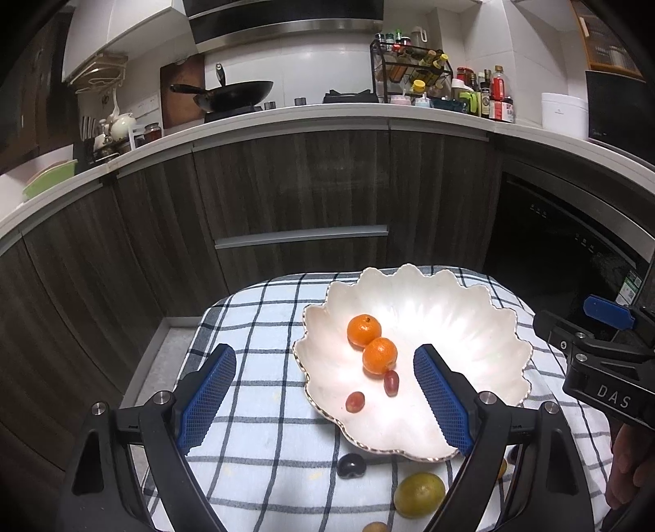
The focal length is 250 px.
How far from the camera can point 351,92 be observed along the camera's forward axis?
0.968 m

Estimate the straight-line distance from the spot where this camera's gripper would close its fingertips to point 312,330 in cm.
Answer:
17.1

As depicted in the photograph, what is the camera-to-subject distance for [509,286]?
2.238 feet

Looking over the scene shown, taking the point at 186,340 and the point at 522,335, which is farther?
the point at 186,340

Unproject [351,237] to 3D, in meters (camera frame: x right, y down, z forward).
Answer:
(0.087, -0.133, 0.804)

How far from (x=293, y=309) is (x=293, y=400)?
0.165m

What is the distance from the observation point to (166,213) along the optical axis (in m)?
0.717

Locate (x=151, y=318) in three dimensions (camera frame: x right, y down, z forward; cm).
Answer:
(-74.5, 17.1, 89.1)

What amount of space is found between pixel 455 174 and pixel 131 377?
4.449 feet

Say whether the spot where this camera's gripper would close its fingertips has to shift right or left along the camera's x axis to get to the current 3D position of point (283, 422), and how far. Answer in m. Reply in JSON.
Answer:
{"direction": "left", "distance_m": 0.045}

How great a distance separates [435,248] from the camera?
2.749ft

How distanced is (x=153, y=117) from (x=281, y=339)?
4.606 ft

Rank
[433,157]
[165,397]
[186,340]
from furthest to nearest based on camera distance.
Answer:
1. [186,340]
2. [433,157]
3. [165,397]

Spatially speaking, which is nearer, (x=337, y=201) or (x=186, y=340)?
(x=337, y=201)

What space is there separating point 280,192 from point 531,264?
793 millimetres

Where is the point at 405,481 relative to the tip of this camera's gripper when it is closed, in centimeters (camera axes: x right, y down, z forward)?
(7.2, 14.4, 3.0)

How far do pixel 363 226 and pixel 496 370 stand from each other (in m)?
0.620

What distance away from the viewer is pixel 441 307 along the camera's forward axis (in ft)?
1.140

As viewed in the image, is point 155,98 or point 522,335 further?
point 155,98

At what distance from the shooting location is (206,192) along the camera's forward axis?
2.284 feet

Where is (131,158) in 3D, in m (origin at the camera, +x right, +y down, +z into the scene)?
(-0.634, -0.396, 0.571)

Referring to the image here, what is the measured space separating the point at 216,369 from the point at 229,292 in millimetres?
891

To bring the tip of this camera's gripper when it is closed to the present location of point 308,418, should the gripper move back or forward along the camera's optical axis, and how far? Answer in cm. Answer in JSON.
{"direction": "forward", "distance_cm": 12.1}

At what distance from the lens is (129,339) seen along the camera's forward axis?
72.3cm

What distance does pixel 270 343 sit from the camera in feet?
1.140

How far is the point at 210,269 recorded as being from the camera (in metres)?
0.854

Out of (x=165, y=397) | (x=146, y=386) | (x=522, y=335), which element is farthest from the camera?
(x=146, y=386)
